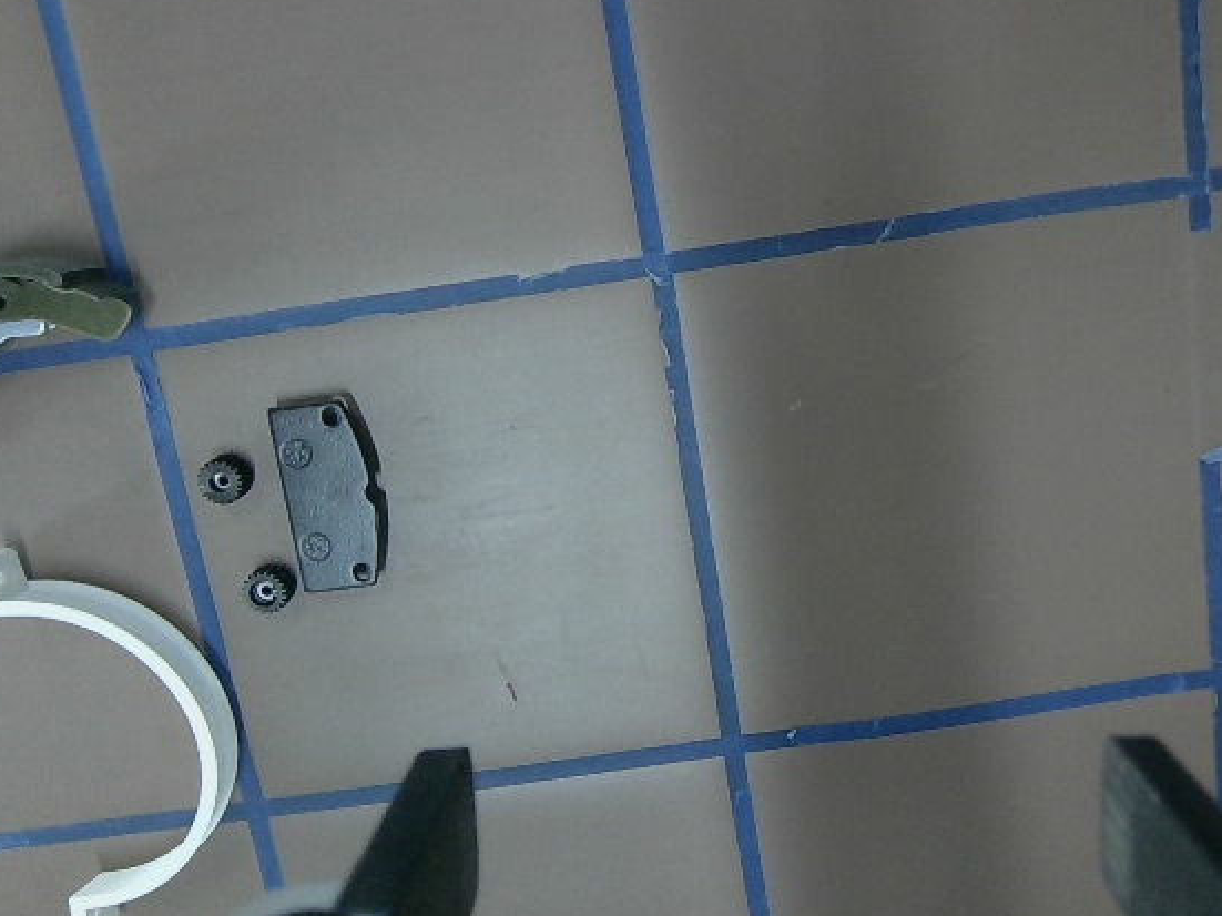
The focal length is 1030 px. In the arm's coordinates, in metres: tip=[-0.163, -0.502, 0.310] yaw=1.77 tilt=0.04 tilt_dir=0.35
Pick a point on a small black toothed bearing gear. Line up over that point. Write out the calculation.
Small black toothed bearing gear: pixel (229, 475)
Spot straight below the gripper: (727, 417)
Gap right in the image: about -0.228 m
Gap up in the image: about -0.019 m
Image right, in the arm's axes = (cos(yaw), sin(yaw)) = (cos(1.77), sin(1.77)) = (-0.198, 0.980)
Image up, in the arm's axes = (-sin(yaw), cos(yaw)) = (-0.980, -0.198)
Move = gap right * image right + gap up * image up = -0.228 * (-0.198, 0.980) + (-0.019) * (-0.980, -0.198) = (0.064, -0.220) m
Goal = tip + move = (-0.163, -0.502) + (0.064, -0.220) = (-0.099, -0.722) m
Length of the move = sqrt(0.064^2 + (-0.220)^2) = 0.229 m
Lined up to begin with (within 0.02 m)? 0.229 >= 0.02, so no
